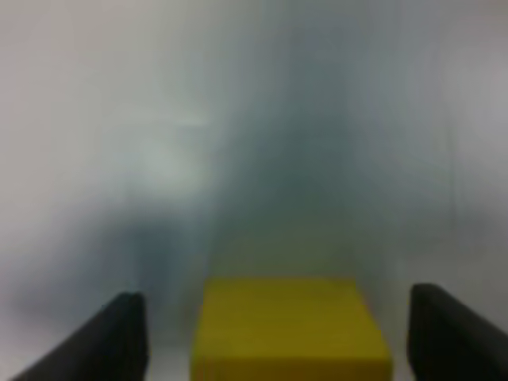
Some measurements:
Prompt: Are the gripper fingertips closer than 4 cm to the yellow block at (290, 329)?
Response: Yes

